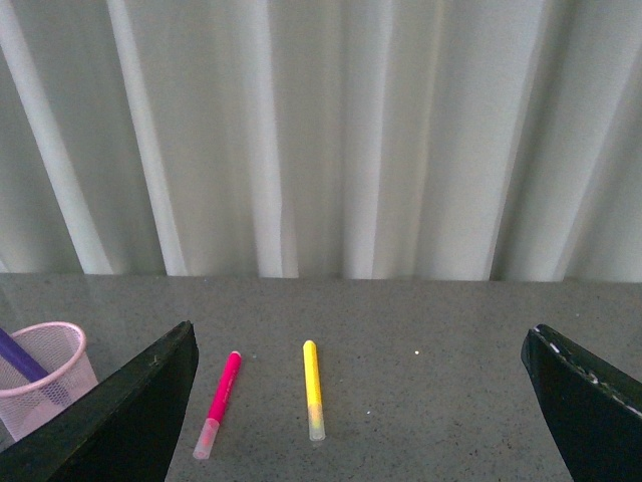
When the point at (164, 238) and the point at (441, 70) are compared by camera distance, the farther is the point at (164, 238).
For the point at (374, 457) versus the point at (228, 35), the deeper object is the point at (228, 35).
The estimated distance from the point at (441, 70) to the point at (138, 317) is 0.529 meters.
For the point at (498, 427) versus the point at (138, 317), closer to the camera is the point at (498, 427).
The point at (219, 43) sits 0.510 meters from the camera.
